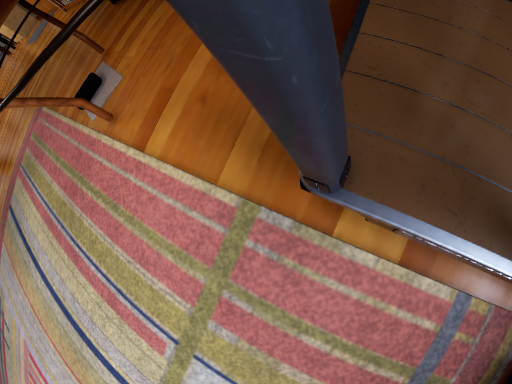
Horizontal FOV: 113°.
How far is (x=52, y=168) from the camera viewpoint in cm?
86.5

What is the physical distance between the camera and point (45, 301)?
74.4 centimetres

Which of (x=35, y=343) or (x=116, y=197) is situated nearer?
(x=116, y=197)

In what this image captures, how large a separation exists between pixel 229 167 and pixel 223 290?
25.7 centimetres

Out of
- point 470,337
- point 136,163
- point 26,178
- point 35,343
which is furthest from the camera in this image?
point 26,178

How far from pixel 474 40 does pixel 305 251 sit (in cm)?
49.7

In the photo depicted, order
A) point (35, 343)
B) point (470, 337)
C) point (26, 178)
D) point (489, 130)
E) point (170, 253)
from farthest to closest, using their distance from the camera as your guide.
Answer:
point (26, 178)
point (35, 343)
point (170, 253)
point (470, 337)
point (489, 130)

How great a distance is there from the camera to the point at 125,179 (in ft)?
2.160

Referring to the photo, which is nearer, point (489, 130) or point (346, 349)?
point (489, 130)

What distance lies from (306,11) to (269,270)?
0.448m

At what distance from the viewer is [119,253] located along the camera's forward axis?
2.023 feet

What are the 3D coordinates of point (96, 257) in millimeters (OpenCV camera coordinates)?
(-470, 193, 651)

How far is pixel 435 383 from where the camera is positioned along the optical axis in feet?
1.007

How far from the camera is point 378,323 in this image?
380 millimetres

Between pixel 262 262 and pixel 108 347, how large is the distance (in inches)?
21.91

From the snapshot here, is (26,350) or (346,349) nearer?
(346,349)

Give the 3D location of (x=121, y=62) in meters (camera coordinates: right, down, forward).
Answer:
(-0.522, -0.503, 0.830)

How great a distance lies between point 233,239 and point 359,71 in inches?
14.97

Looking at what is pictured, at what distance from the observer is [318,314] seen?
42.1 cm

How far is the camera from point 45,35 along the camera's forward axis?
1702mm

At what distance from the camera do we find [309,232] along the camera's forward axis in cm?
45.9

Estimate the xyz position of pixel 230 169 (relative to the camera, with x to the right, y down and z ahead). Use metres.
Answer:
(-0.054, -0.048, 0.552)

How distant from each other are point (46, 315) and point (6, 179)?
1.135 m
